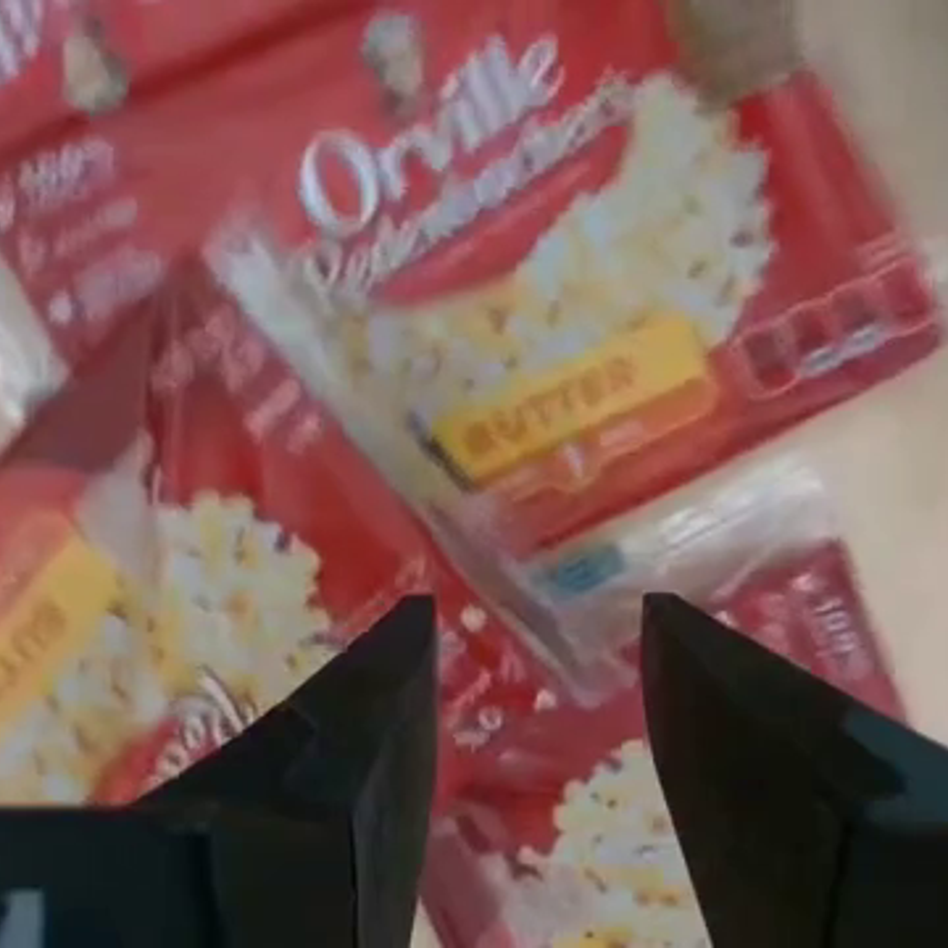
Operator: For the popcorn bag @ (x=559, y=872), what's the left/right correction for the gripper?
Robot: 0.007 meters right
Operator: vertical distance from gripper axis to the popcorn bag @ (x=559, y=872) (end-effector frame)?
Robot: 0.074 meters down
